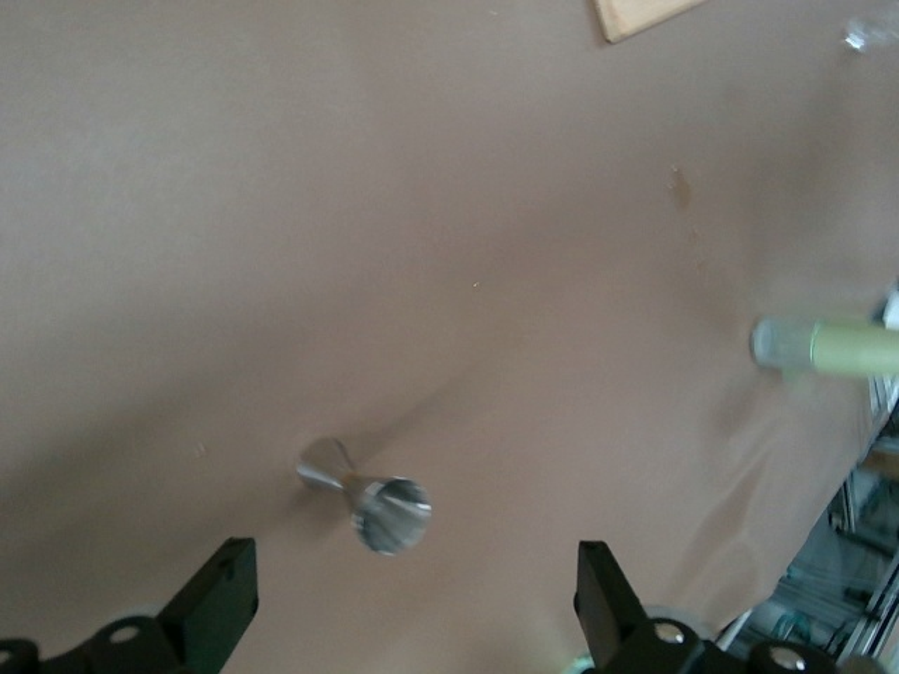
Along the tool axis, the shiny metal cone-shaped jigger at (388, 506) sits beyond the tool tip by 168 millimetres.
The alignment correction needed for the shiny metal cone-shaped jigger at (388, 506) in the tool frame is 31 millimetres left and 54 millimetres down.
